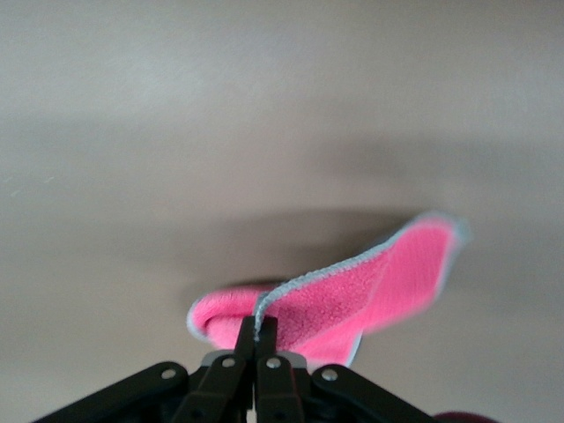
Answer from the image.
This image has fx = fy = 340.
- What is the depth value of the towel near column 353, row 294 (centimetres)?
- Approximately 22.4 cm
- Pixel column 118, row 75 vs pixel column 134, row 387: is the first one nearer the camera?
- No
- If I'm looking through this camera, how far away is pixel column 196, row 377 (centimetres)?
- Approximately 11.6 cm
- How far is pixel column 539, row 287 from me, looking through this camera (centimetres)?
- Approximately 28.2 cm
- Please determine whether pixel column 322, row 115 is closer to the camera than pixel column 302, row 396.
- No
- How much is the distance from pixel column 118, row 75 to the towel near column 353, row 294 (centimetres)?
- Approximately 24.5 cm
